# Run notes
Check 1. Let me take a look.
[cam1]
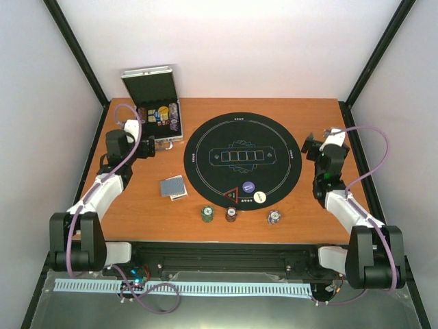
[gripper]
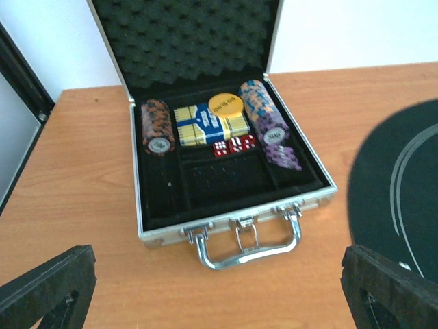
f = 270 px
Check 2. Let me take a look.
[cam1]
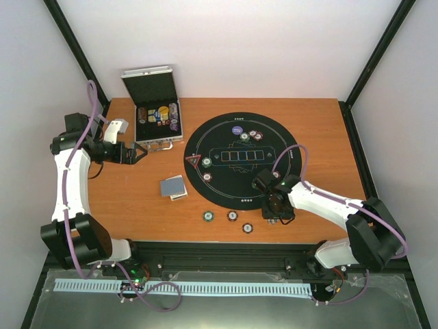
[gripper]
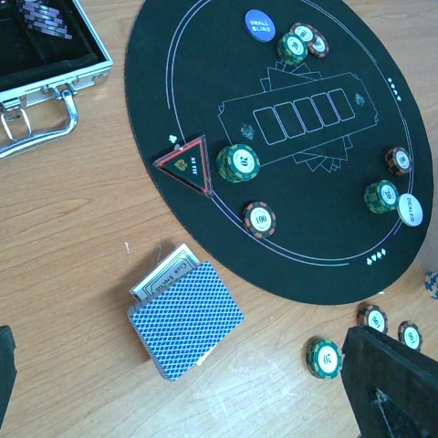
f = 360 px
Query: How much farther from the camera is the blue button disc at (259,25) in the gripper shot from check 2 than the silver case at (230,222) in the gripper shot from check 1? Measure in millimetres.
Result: 199 millimeters.
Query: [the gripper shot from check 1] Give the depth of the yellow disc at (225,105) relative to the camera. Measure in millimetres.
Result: 363 millimeters.
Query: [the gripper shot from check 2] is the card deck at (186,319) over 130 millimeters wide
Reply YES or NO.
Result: NO.
